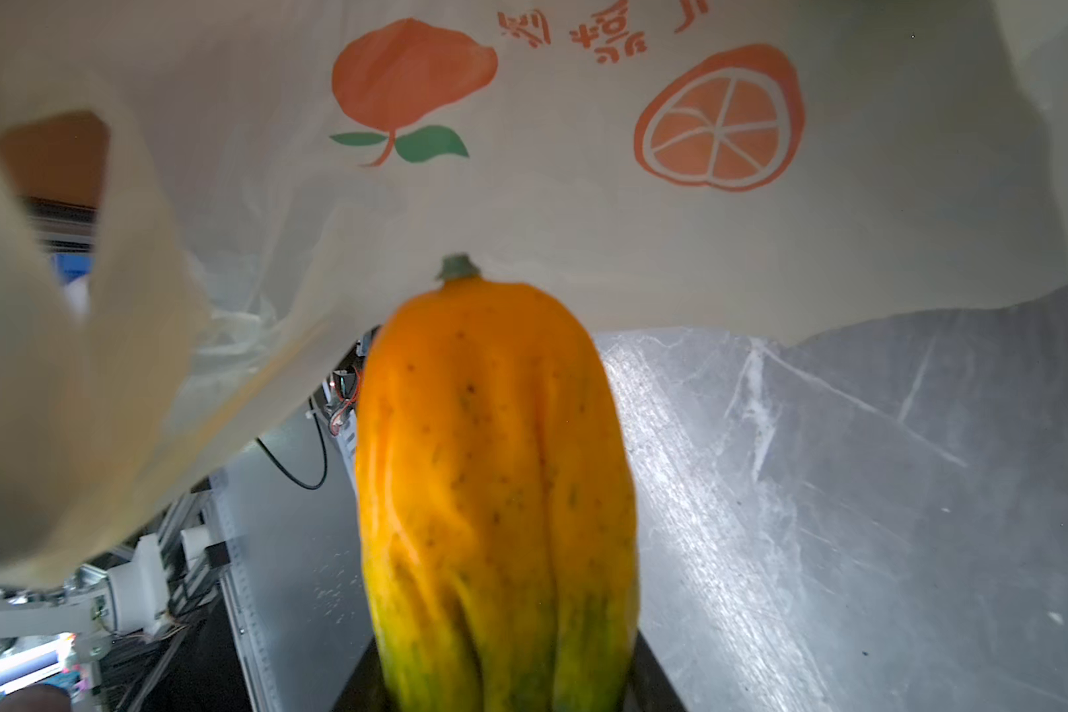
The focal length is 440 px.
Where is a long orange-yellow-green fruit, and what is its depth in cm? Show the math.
Pixel: (465, 622)
Endpoints: (361, 533), (635, 513)
Size in pixels = sqrt((635 - 361)^2 + (533 - 513)^2) = 275 px
True size ≈ 4.2 cm
Distance = focal length * true size / size in pixels = 440 * 4.2 / 275 = 6.7 cm
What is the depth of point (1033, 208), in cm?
13.1
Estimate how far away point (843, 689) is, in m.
0.17
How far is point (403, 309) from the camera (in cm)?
7.1
